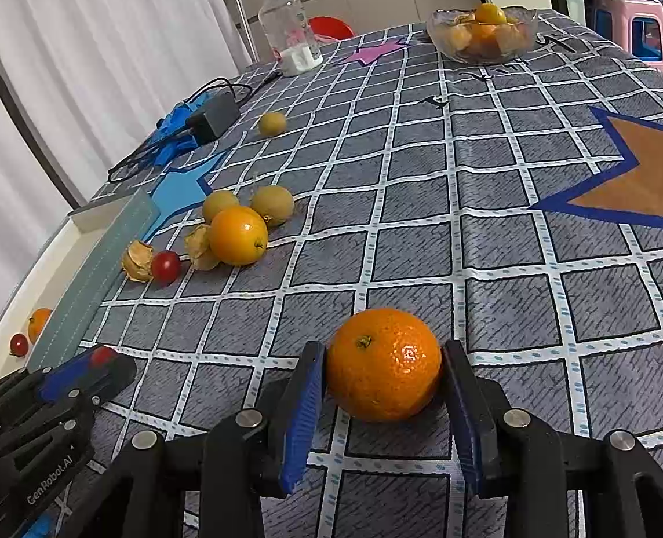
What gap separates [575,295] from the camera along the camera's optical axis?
118 millimetres

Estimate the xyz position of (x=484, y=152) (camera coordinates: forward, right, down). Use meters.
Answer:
(0.198, 0.093, -0.072)

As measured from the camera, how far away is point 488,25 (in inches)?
10.67

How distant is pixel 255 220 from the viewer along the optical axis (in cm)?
19.6

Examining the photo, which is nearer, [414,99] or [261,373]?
[261,373]

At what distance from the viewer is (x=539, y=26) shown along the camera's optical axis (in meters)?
0.34

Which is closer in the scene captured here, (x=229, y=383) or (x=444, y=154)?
(x=229, y=383)

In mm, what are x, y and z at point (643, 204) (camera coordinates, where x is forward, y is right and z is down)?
(125, 153, -32)

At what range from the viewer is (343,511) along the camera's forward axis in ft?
0.34

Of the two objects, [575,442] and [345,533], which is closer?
[575,442]

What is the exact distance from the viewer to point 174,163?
0.41 metres

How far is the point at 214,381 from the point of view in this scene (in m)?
0.16

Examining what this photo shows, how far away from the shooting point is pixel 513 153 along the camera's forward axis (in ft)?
0.62

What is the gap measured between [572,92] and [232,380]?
12.09 inches

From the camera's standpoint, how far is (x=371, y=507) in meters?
0.10

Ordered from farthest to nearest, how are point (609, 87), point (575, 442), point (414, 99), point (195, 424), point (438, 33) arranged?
point (438, 33) > point (414, 99) > point (609, 87) > point (195, 424) > point (575, 442)

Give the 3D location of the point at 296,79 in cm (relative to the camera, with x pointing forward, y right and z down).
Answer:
(48.0, -6.0, -28.1)

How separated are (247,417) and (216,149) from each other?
1.190 feet

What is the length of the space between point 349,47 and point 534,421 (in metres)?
0.61

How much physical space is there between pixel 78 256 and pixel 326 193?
0.34 metres

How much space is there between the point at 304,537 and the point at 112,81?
44.87 inches

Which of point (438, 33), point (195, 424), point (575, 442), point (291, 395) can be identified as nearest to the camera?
point (575, 442)

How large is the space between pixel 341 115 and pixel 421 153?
0.411ft
